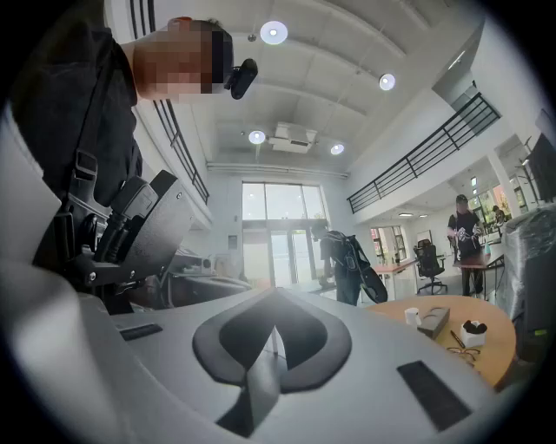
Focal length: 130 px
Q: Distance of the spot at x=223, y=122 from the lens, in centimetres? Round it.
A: About 482 centimetres
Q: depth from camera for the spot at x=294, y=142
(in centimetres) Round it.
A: About 499 centimetres
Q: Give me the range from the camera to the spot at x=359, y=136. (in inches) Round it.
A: About 228 inches
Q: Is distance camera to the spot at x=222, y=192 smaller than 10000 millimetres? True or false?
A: True
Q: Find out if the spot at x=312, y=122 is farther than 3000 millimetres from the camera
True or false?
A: True
